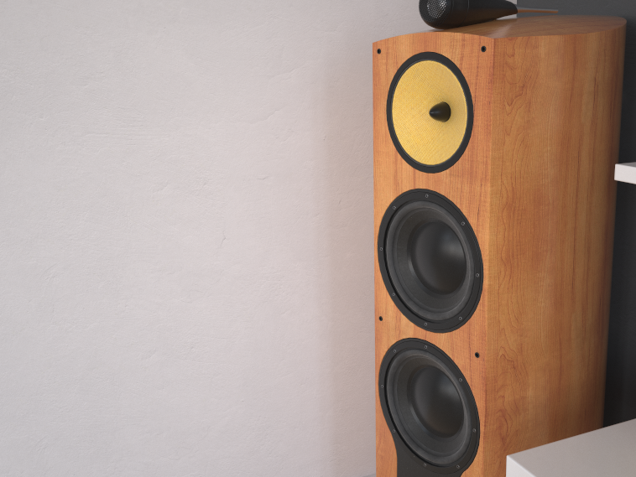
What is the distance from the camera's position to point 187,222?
53.1 inches

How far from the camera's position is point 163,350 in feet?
4.54

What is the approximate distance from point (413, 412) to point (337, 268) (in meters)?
0.36

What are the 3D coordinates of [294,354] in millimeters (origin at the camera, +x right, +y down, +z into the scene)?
(-45, 229, 1490)

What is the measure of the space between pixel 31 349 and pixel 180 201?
0.35 metres

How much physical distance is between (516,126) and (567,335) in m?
0.35

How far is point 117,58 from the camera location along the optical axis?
1.24 metres

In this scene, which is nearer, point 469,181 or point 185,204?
point 469,181

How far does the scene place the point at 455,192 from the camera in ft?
3.43

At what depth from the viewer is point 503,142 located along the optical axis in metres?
0.99

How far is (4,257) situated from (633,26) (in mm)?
1123

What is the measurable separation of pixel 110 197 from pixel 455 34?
2.13 ft

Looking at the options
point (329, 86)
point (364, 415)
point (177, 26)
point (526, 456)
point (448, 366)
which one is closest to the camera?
point (526, 456)

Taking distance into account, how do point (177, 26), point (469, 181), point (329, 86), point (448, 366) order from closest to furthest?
point (469, 181) → point (448, 366) → point (177, 26) → point (329, 86)

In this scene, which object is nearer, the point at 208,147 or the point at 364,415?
the point at 208,147

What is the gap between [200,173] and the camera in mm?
1338

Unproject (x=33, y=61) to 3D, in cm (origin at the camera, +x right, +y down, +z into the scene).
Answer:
(-45, -28, 120)

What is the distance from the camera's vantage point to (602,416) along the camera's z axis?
130 centimetres

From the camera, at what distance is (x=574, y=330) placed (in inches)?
44.7

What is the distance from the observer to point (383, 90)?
1.13 m

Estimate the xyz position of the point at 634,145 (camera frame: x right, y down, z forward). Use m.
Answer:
(0.55, -0.16, 1.27)

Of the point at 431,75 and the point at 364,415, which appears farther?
the point at 364,415

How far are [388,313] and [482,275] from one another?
0.22 meters
